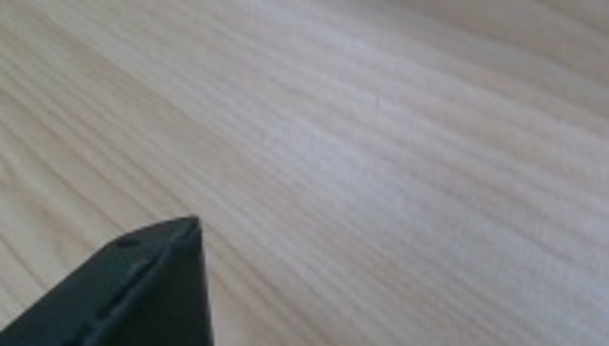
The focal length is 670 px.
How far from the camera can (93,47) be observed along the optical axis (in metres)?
0.19

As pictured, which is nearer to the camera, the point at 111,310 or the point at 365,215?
the point at 111,310

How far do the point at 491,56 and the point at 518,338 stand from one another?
7.2 cm

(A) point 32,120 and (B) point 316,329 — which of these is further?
(A) point 32,120

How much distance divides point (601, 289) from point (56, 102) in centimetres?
13.8

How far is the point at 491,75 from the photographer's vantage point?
0.507ft

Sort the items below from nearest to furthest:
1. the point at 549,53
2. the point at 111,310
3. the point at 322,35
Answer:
the point at 111,310
the point at 549,53
the point at 322,35

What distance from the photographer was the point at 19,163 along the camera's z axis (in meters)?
0.17

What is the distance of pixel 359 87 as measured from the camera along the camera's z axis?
162 millimetres

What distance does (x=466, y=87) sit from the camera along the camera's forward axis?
0.15 m

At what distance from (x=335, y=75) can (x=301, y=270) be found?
2.08 inches

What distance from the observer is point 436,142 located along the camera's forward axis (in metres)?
0.15

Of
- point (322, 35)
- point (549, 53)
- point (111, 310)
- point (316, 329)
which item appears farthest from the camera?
point (322, 35)

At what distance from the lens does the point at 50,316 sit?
0.07 m

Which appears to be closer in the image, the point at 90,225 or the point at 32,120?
the point at 90,225

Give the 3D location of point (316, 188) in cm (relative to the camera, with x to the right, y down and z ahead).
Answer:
(0.3, 0.3, 14.8)

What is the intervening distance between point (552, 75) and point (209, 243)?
0.09 metres

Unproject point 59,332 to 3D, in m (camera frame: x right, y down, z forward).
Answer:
(-0.023, 0.015, 0.068)

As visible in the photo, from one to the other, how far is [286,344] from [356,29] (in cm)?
8.4

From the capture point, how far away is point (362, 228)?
0.457 ft

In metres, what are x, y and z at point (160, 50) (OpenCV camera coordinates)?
(-0.036, -0.032, 0.184)

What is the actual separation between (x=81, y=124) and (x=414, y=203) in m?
0.09

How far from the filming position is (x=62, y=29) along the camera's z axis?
19.6 cm
